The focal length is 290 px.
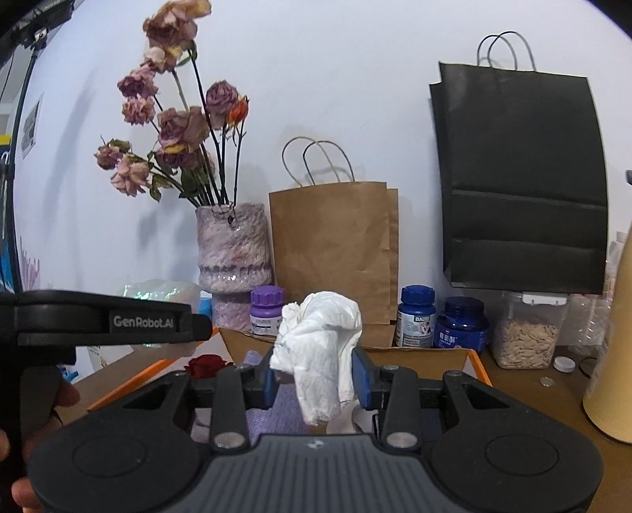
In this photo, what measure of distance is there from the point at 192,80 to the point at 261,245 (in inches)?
17.88

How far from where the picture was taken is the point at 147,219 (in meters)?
0.658

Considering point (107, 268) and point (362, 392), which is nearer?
point (362, 392)

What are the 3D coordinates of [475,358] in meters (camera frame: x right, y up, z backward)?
(0.165, -0.077, -0.268)

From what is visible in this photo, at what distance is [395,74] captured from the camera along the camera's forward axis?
40.1 cm

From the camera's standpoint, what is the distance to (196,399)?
0.085 meters

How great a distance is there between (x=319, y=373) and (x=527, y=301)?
34.5 cm

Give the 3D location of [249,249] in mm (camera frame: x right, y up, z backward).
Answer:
(-110, 57, -462)

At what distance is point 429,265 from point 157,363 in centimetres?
42.5

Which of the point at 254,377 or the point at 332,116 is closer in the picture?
the point at 254,377

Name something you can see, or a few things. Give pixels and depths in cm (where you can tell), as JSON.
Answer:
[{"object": "red flower", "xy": [207, 363], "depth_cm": 23.8}, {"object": "cream-yellow flask", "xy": [616, 355]}, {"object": "black paper bag", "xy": [521, 178], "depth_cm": 29.4}]

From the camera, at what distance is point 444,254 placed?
429 mm

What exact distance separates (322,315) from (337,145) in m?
0.431

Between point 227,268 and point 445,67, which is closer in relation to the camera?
point 445,67

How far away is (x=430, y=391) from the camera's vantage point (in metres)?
0.088

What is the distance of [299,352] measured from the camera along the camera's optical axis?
114 mm

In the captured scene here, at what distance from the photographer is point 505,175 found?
0.994 feet

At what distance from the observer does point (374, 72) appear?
0.410 meters
